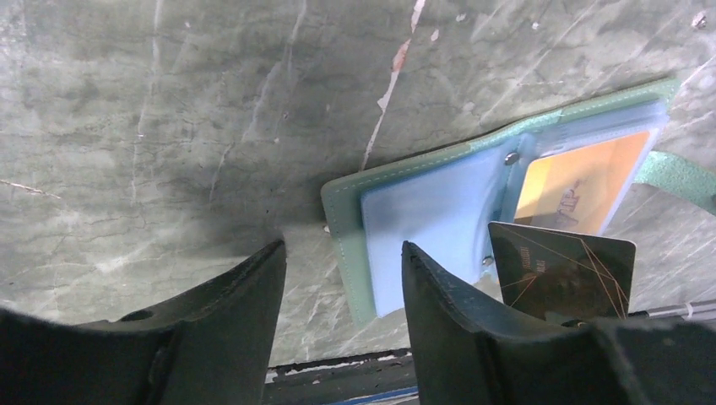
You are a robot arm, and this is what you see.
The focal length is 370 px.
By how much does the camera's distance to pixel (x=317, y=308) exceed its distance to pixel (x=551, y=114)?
4.5 cm

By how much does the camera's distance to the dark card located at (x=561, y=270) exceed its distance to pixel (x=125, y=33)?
6.9 cm

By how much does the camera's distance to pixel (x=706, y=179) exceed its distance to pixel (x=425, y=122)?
4.1 cm

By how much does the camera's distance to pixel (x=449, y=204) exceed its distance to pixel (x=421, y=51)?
3.9 cm

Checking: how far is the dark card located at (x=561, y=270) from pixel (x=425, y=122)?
8.9 cm

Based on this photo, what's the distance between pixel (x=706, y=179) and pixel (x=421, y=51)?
16.2 cm

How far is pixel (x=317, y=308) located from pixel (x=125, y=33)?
14.4 cm

